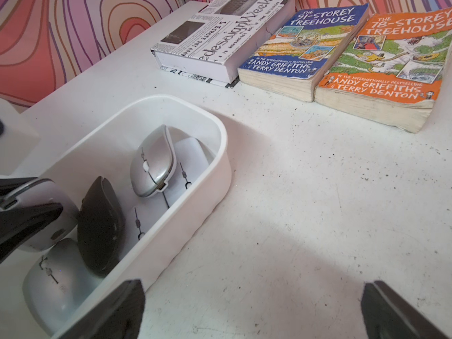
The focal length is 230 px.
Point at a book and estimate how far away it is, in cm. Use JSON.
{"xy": [382, 83], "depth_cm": 27.6}
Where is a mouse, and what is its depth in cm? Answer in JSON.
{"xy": [59, 284], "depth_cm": 21.4}
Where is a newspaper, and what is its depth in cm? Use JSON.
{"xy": [208, 38], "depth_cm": 40.7}
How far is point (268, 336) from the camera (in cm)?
18.0
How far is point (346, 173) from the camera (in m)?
0.25
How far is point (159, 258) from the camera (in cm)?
20.8
